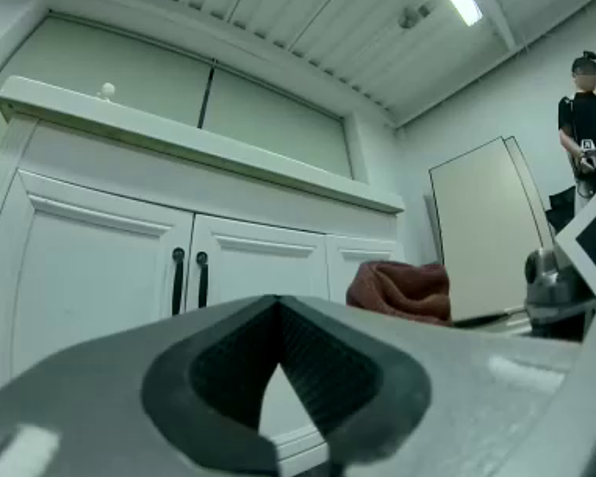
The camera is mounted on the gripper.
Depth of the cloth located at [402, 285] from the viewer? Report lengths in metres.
That's 0.141 metres.
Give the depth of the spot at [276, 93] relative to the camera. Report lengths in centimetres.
218.0 centimetres from the camera.
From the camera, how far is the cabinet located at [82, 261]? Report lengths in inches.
Approximately 10.3 inches.
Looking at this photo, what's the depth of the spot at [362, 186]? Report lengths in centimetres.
Close to 62.6 centimetres.
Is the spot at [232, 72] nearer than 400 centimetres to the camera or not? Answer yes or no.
yes
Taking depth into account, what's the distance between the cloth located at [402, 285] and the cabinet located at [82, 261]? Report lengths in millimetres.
It's about 380 millimetres.
